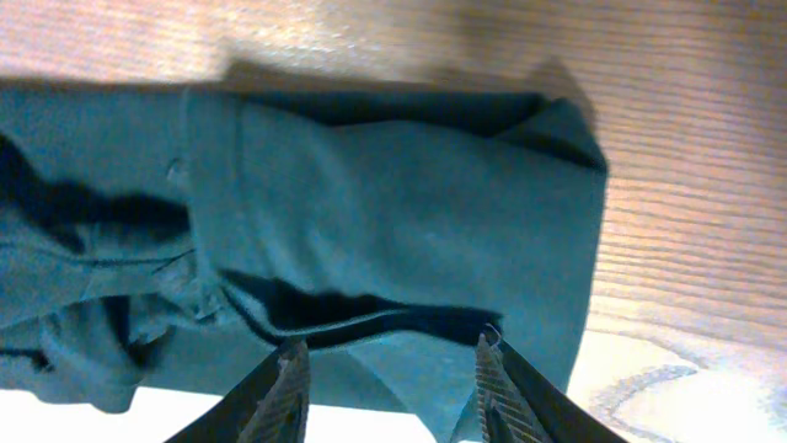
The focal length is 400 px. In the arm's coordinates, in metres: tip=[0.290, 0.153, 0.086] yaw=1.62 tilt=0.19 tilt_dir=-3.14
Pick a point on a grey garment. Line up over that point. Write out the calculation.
Grey garment: at (402, 208)
Going straight down, the gripper lands at: (389, 274)
Offset right in the picture ≈ 0.005 m
Offset up in the picture ≈ 0.026 m
Picture right, in the arm's axes = (cos(yaw), sin(yaw)) = (cos(1.62), sin(1.62)) = (-0.049, 0.999)
Picture up, in the arm's axes = (-sin(yaw), cos(yaw)) = (-0.999, -0.049)
Move = offset right × picture right + offset up × picture up = 0.005 × (-0.049, 0.999) + 0.026 × (-0.999, -0.049) = (-0.026, 0.004) m
Target = tip + move = (0.290, 0.153) + (-0.026, 0.004) = (0.264, 0.157) m
Length of the move = √((-0.026)² + 0.004²) = 0.026 m
Already lined up (within 0.02 m)? 0.026 ≥ 0.02, so no
